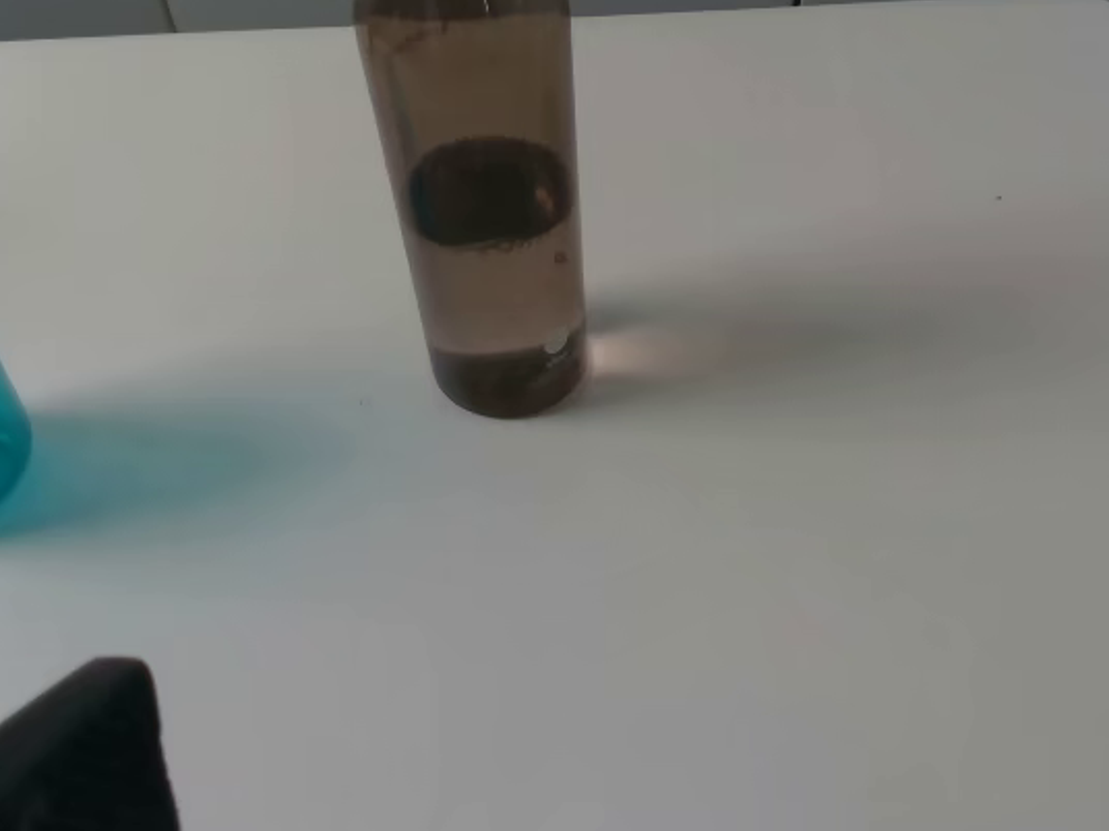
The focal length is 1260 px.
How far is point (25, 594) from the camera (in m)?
0.435
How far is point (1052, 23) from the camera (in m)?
0.662
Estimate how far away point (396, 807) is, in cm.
38.2
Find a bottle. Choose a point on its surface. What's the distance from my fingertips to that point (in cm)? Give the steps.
Where the fingertips would meet: pixel (634, 689), depth ≈ 12.0 cm
Bottle: pixel (464, 25), depth ≈ 36.1 cm
Ahead = object depth − fingertip depth = 36.1 − 12.0 = 24.1 cm
Right of the fingertips ≈ -4.4 cm
Down from the fingertips ≈ -13.0 cm
Straight-line distance = √(ahead² + right² + down²) = √(24.1² + (-4.4)² + (-13.0)²) = 27.7 cm
